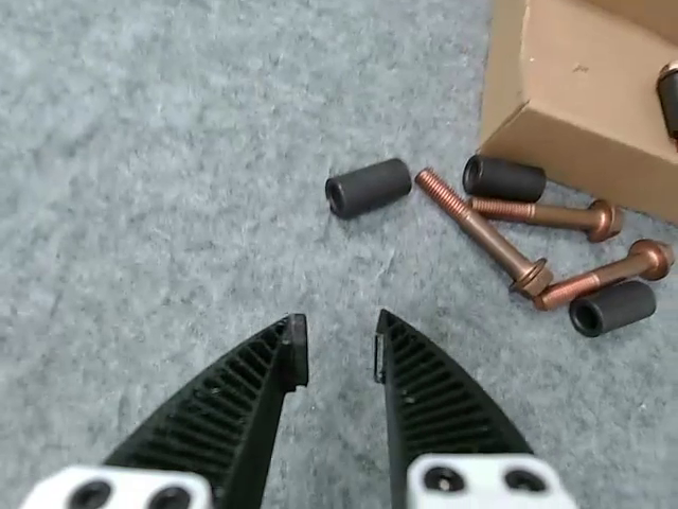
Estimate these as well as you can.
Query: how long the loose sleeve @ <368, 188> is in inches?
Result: I'd guess 1.5 in.
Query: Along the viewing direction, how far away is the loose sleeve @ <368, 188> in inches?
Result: Roughly 8.3 in.
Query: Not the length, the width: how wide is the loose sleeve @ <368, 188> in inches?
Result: I'd put it at 0.8 in.
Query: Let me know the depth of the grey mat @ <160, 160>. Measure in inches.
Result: Looks like 8.6 in.
